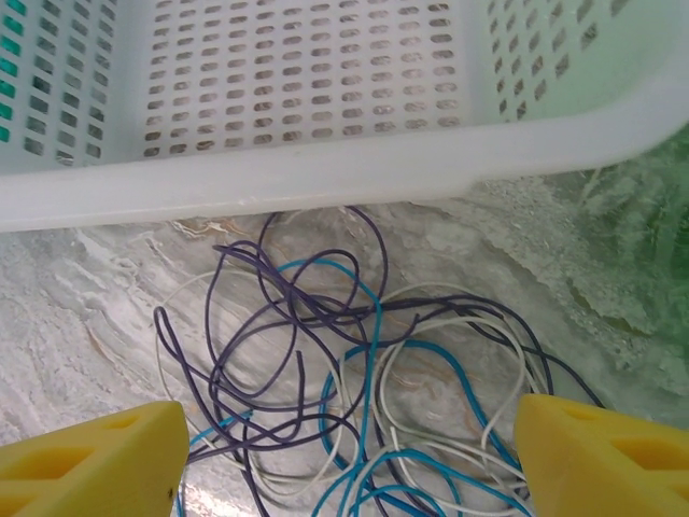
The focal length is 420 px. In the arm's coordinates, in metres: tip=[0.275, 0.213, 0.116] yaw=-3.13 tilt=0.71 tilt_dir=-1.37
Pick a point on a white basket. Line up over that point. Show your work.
White basket: at (266, 96)
Going straight down, the gripper lands at: (385, 393)
Offset right in the picture ≈ -0.056 m
Offset up in the picture ≈ 0.153 m
Picture right, in the arm's axes = (cos(yaw), sin(yaw)) = (cos(-3.13), sin(-3.13)) = (-1.000, -0.012)
Picture up, in the arm's axes = (-sin(yaw), cos(yaw)) = (0.012, -1.000)
Move = offset right × picture right + offset up × picture up = -0.056 × (-1.000, -0.012) + 0.153 × (0.012, -1.000) = (0.058, -0.152) m
Goal = tip + move = (0.275, 0.213) + (0.058, -0.152) = (0.333, 0.061) m
Length of the move = √(0.058² + (-0.152)²) = 0.163 m
Lined up before moving (within 0.02 m)? 0.163 ≥ 0.02, so no
